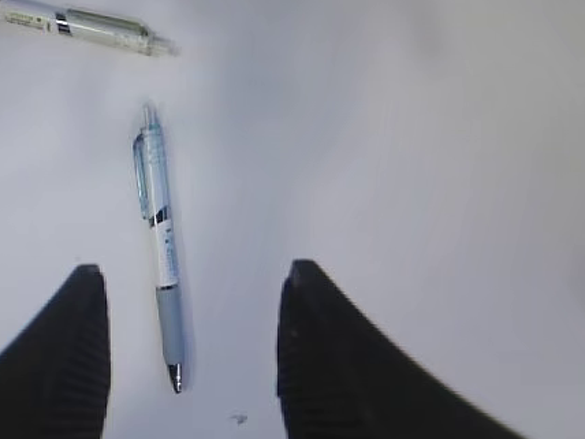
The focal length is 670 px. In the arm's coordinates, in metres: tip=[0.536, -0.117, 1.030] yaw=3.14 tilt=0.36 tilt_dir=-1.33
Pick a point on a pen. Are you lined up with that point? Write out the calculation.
Pen: pixel (148, 152)
Spot straight below the gripper: (220, 156)
Error right in the image ≈ -0.038 m
Error up in the image ≈ 0.003 m
Image right, in the arm's axes = (cos(yaw), sin(yaw)) = (cos(3.14), sin(3.14)) = (-1.000, 0.002)
Image up, in the arm's axes = (-sin(yaw), cos(yaw)) = (-0.002, -1.000)
Move = error right × image right + error up × image up = -0.038 × (-1.000, 0.002) + 0.003 × (-0.002, -1.000) = (0.038, -0.003) m
New position = tip + move = (0.536, -0.117) + (0.038, -0.003) = (0.574, -0.120) m
Distance to move = √(0.038² + (-0.003)²) = 0.038 m
Lined up (within 0.02 m)? 0.038 ≥ 0.02, so no
